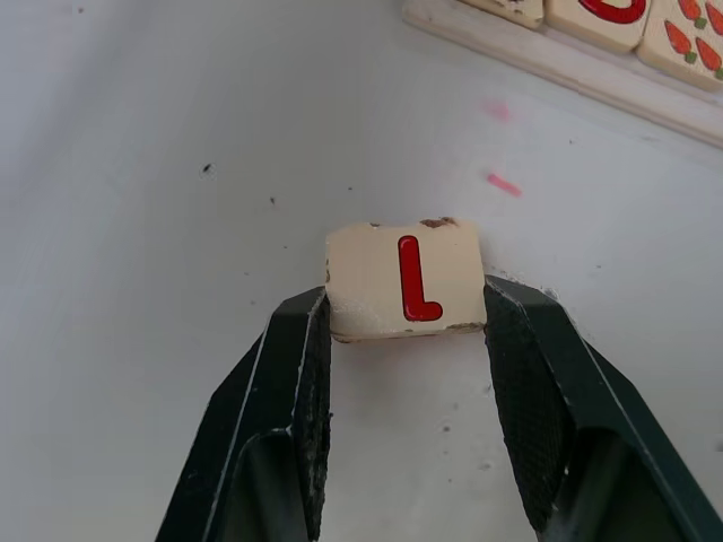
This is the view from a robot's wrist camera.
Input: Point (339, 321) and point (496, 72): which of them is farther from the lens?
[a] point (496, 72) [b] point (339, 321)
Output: a
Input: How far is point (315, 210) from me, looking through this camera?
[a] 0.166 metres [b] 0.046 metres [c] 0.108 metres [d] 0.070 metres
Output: c
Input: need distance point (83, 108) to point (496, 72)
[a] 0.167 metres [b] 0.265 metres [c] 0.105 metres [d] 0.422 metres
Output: c
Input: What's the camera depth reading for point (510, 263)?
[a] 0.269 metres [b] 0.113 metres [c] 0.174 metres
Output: b
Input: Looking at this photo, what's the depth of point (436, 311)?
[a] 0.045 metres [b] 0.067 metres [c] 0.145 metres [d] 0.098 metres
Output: d
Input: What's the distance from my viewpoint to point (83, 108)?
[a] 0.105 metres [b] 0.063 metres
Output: a
